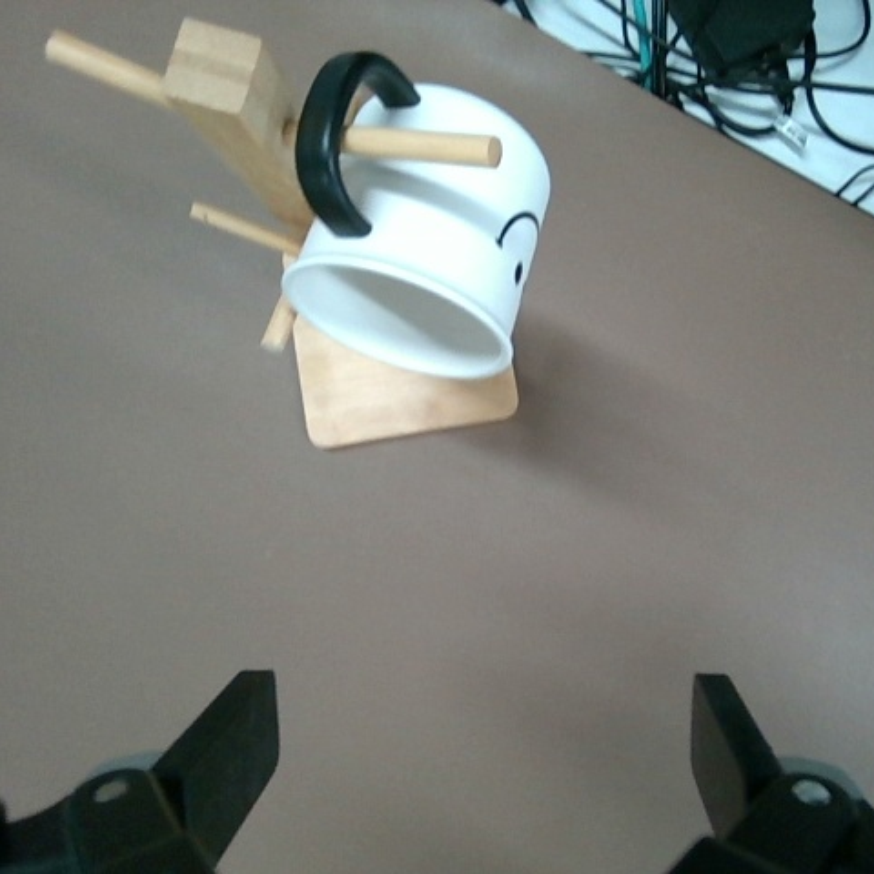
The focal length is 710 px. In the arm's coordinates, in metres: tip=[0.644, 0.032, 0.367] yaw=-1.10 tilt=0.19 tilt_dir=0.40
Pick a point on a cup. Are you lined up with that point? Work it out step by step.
Cup: pixel (425, 237)
Where the gripper would land: (510, 578)
Offset right in the picture ≈ -0.022 m
Offset up in the picture ≈ 0.144 m
Picture right, in the arm's axes = (cos(yaw), sin(yaw)) = (cos(-1.10), sin(-1.10)) = (0.454, -0.891)
Picture up, in the arm's axes = (-sin(yaw), cos(yaw)) = (0.891, 0.454)
Move = offset right × picture right + offset up × picture up = -0.022 × (0.454, -0.891) + 0.144 × (0.891, 0.454) = (0.118, 0.085) m
New position = tip + move = (0.644, 0.032) + (0.118, 0.085) = (0.762, 0.117) m
Length of the move = √(0.118² + 0.085²) = 0.145 m
Lined up (within 0.02 m)? 0.145 ≥ 0.02, so no
